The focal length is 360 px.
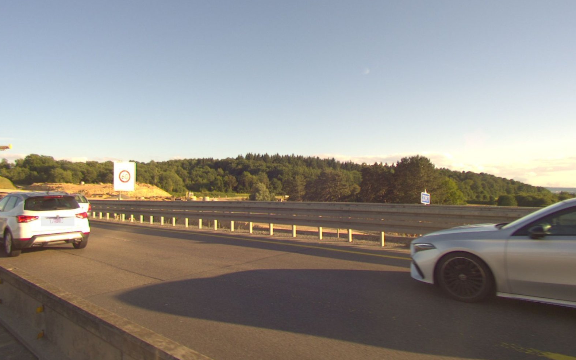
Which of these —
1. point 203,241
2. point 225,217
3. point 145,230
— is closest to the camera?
point 203,241

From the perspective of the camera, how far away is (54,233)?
23.0 ft

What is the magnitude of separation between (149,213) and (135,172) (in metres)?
4.82

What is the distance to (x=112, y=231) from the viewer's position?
314 inches

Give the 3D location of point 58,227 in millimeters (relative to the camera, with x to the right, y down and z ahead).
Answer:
(-4634, 932, 7125)

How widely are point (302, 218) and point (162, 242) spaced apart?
449 cm

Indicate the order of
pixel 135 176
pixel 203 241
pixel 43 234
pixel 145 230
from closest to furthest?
1. pixel 43 234
2. pixel 203 241
3. pixel 145 230
4. pixel 135 176

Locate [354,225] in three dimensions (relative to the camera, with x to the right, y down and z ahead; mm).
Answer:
(1854, 1232, 10294)

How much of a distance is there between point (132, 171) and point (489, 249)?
19878mm

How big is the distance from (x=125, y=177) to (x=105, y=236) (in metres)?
13.9

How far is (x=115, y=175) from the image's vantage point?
20.1 m

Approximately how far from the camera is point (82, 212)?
24.6 ft

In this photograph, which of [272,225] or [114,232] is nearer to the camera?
[114,232]

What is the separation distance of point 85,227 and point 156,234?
620 centimetres

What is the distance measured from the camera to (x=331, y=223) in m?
10.7

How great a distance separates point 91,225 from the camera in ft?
25.6

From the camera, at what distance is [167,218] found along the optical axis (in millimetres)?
16258

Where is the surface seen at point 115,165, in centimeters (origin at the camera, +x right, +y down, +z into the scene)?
(-995, -83, 2059)

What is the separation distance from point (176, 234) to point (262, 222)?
3.56 metres

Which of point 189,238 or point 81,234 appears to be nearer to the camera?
point 81,234

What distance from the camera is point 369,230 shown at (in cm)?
1000

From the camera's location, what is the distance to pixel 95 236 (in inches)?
298

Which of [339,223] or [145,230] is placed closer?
[339,223]
